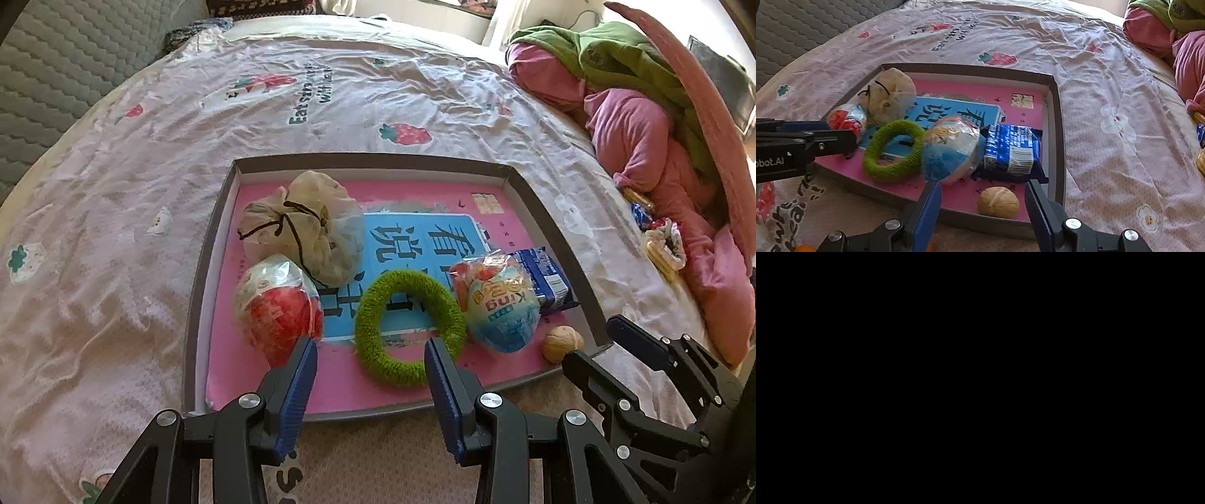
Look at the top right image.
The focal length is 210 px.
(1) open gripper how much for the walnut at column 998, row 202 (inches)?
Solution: about 1.3 in
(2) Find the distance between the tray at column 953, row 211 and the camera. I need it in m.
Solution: about 0.137 m
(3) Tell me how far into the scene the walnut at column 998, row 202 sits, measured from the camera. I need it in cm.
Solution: about 14.0 cm
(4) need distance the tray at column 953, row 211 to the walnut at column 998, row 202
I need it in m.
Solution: about 0.033 m
